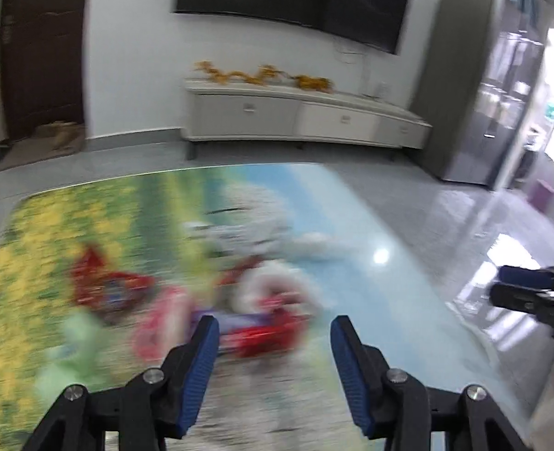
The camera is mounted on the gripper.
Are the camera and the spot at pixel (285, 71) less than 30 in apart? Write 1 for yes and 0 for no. 0
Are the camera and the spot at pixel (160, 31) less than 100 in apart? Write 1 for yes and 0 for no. 1
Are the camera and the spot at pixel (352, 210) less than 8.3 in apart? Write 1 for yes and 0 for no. 0
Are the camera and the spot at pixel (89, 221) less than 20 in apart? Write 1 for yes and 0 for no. 1
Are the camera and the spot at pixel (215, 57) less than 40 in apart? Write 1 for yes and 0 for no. 0
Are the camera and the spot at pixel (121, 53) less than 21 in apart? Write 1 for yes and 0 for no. 0
